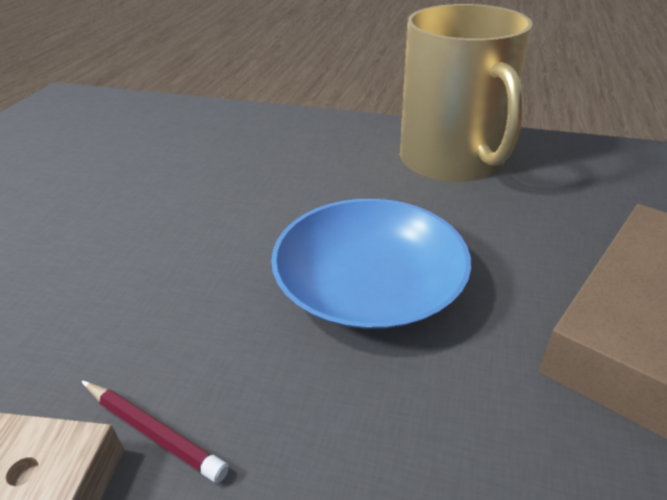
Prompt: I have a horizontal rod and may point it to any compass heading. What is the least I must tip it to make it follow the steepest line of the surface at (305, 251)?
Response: 38 deg

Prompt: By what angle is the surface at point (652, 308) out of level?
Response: 0 deg

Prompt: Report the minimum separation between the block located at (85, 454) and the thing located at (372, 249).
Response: 10.8 cm

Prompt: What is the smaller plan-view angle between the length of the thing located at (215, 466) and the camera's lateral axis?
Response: 32 deg

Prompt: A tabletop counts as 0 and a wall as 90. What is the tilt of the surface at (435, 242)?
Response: 44 deg

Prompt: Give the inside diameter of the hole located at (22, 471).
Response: 1.3 cm

